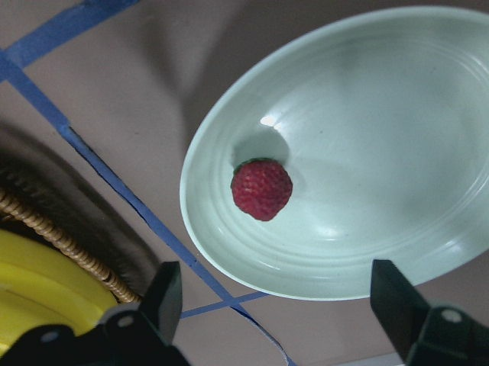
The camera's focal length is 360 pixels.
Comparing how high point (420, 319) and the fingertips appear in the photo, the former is lower.
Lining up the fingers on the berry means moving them 0.6 centimeters left and 3.3 centimeters up.
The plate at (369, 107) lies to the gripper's right.
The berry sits 17.9 centimeters from the camera.
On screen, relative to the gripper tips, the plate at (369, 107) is higher.
